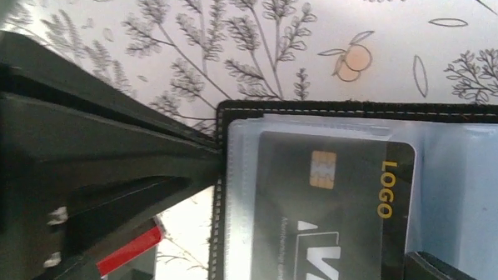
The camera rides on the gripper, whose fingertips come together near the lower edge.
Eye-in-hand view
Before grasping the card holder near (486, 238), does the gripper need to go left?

no

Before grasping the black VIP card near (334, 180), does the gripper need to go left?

no

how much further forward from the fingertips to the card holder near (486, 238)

1.5 centimetres

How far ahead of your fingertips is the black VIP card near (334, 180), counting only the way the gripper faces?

2.2 centimetres

